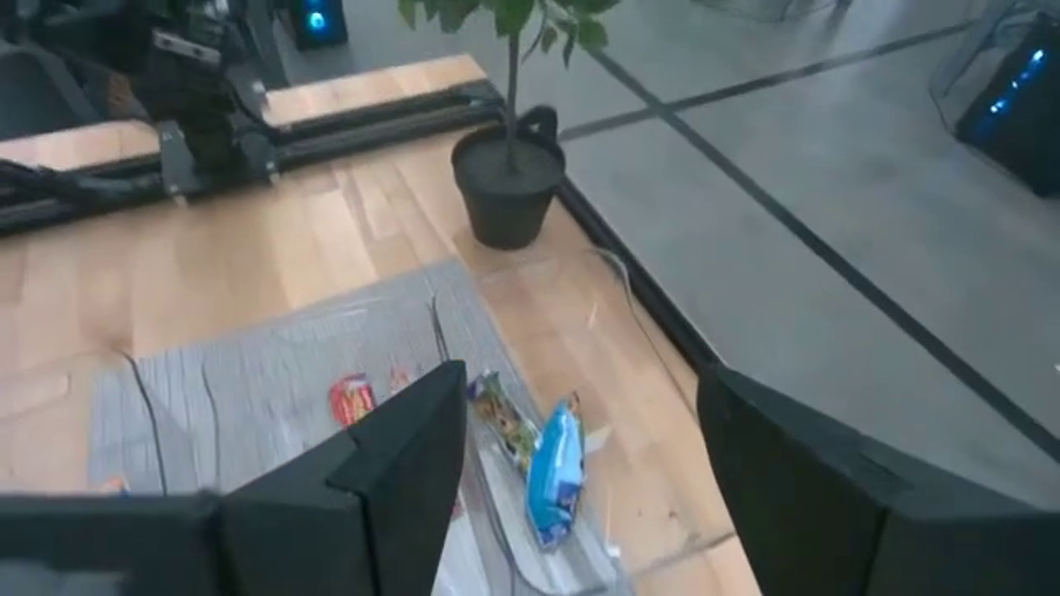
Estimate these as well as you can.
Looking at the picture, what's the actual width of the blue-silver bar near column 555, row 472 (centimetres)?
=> About 4.6 centimetres, judging by the image.
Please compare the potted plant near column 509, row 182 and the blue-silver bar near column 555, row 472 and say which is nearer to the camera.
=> Should be the blue-silver bar.
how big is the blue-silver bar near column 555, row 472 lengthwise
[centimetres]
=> 10.9 centimetres, roughly.
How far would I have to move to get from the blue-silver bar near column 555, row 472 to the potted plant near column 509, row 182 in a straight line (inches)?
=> Straight line: 11.6 inches.
